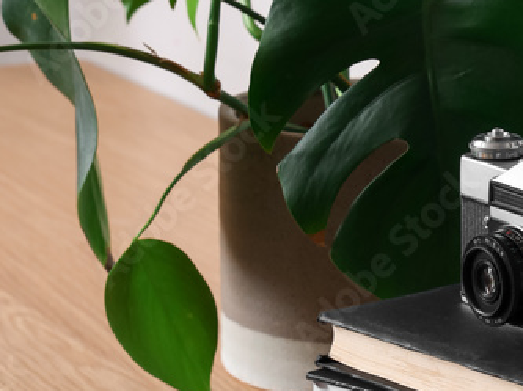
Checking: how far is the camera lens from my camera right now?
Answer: 1.23 m.
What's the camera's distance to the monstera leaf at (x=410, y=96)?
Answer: 1.38 m.
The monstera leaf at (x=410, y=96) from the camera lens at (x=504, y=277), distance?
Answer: 0.18 m.
